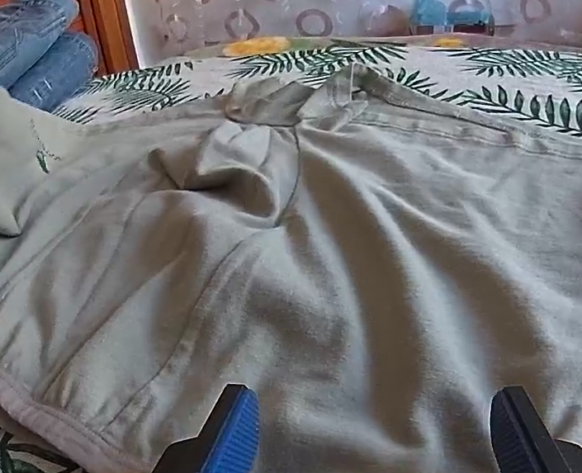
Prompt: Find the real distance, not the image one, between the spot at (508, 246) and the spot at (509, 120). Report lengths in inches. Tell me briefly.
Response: Between the spot at (508, 246) and the spot at (509, 120), the distance is 3.9 in.

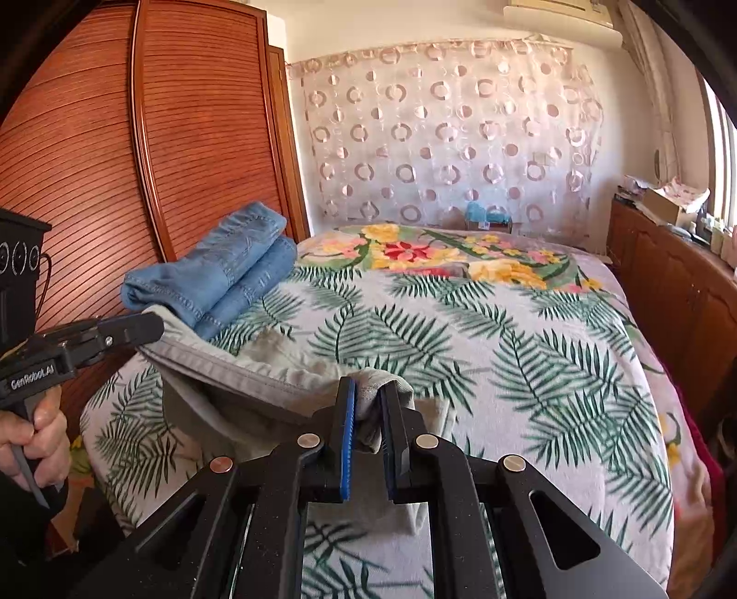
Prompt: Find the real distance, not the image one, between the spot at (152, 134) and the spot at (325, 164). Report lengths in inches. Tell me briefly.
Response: Between the spot at (152, 134) and the spot at (325, 164), the distance is 62.9 in.

